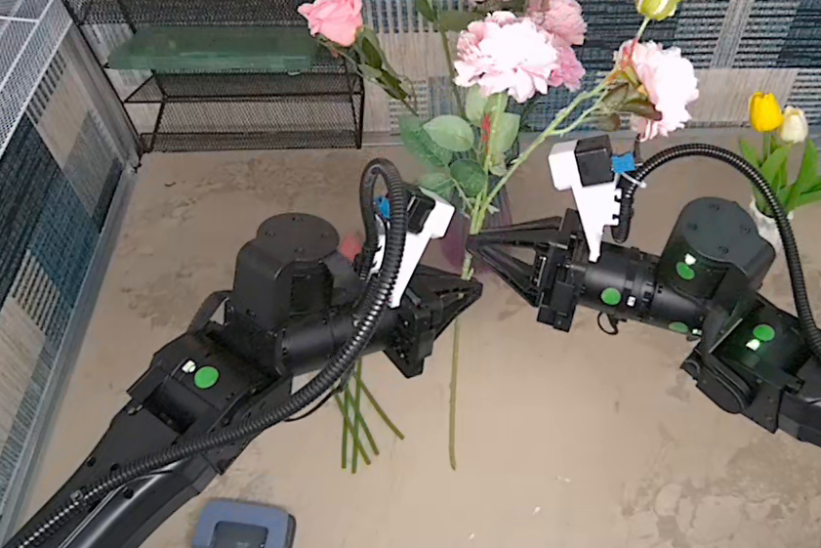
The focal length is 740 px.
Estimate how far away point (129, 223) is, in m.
1.136
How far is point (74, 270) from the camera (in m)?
1.096
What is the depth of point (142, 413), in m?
0.476
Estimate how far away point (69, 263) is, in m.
1.086
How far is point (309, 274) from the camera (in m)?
0.502
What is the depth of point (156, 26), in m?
1.072
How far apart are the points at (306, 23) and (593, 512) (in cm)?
62.9
